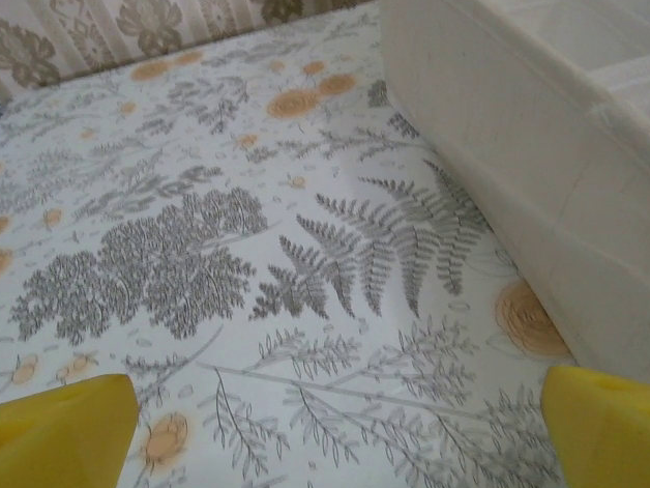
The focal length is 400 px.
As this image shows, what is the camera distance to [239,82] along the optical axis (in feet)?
1.178

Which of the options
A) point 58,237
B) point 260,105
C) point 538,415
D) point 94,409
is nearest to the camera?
point 94,409

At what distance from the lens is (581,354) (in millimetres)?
157

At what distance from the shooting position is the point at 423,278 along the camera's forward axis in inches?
8.00

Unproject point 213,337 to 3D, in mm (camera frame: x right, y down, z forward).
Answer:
(-55, 46, 201)

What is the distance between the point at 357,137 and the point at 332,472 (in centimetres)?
20.8

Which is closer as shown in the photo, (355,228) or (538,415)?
(538,415)

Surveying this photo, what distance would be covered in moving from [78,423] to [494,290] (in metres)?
0.173

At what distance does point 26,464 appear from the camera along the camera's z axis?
65 mm

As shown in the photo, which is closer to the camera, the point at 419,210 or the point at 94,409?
the point at 94,409

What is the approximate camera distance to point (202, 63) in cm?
39.5

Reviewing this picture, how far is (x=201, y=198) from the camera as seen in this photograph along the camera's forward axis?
0.881ft

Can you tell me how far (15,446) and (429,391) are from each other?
0.469 ft

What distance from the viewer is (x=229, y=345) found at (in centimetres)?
19.7

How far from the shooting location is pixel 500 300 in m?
0.188

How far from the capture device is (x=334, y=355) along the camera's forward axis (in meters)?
0.185

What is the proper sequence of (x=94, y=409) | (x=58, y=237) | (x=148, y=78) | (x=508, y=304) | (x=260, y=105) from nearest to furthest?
(x=94, y=409) → (x=508, y=304) → (x=58, y=237) → (x=260, y=105) → (x=148, y=78)

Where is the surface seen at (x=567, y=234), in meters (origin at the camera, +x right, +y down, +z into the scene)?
(0.083, -0.003, 0.137)

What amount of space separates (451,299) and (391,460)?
77mm

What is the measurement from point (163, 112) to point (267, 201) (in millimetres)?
163

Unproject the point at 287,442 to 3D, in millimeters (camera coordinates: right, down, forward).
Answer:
(-15, 81, 164)

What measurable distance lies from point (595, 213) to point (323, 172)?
17.2 centimetres

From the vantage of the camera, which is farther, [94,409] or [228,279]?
[228,279]
